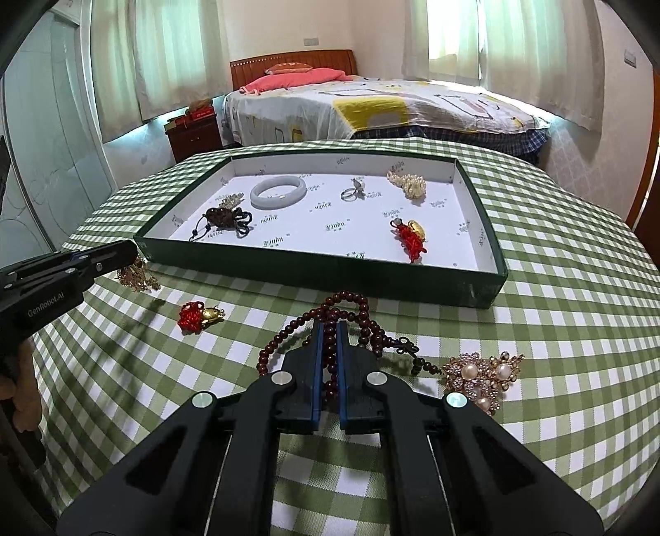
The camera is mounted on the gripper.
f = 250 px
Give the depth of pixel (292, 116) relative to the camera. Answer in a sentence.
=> The photo places pixel (292, 116) at a depth of 27.6 inches.
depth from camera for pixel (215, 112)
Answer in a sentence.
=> Pixel (215, 112) lies at roughly 74.3 inches from the camera.
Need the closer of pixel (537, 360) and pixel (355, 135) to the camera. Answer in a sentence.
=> Looking at pixel (537, 360) and pixel (355, 135), what sits nearer the lens is pixel (537, 360).
